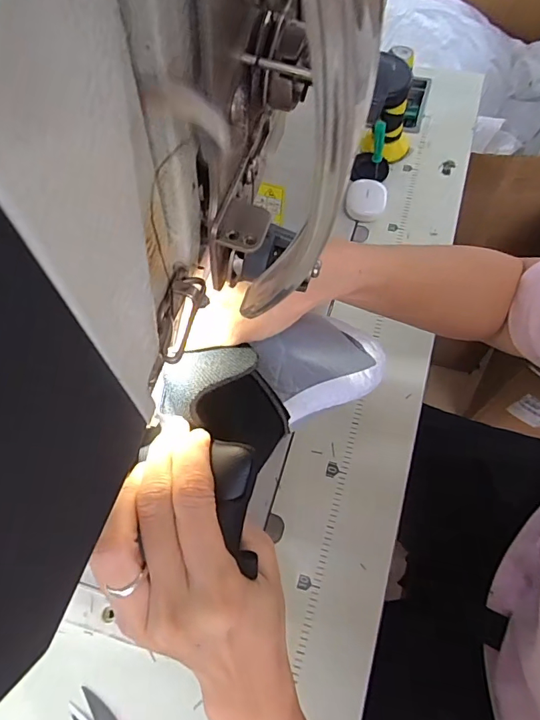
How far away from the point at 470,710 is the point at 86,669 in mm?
376

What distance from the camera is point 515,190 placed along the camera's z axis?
695mm

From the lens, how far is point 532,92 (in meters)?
1.005

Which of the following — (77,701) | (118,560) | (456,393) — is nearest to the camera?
(118,560)

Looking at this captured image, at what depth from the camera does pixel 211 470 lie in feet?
0.694

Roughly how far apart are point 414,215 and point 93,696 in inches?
22.50

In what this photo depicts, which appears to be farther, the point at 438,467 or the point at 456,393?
the point at 456,393

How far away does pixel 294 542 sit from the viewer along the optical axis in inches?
15.97

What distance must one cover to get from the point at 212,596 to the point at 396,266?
21.3cm

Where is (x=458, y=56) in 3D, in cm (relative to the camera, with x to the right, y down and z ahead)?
(35.2, -56.8, 86.4)

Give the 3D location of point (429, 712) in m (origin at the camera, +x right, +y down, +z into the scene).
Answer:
(0.161, 0.358, 0.468)

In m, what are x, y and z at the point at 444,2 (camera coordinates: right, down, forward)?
(0.354, -0.725, 0.936)

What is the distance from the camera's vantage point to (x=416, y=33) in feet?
2.783

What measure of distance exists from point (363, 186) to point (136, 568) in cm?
48.8

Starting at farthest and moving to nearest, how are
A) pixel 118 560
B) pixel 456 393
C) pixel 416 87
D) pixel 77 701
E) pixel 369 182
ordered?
pixel 456 393
pixel 416 87
pixel 369 182
pixel 77 701
pixel 118 560

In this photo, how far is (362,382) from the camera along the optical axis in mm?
291

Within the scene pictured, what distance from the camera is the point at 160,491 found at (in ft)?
0.672

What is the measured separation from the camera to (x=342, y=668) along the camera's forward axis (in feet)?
1.206

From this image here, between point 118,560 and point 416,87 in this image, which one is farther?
point 416,87

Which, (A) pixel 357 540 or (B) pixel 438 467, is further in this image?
(B) pixel 438 467

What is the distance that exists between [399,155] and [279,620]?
1.830 ft

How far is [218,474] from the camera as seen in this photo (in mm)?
215

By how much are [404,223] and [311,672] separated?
18.24 inches
